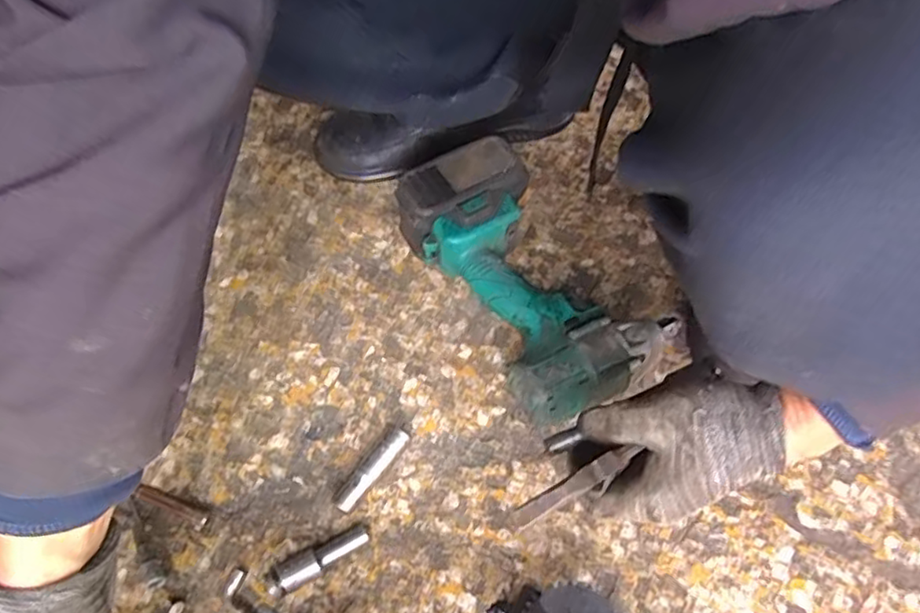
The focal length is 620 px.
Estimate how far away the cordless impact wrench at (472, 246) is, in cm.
52.0
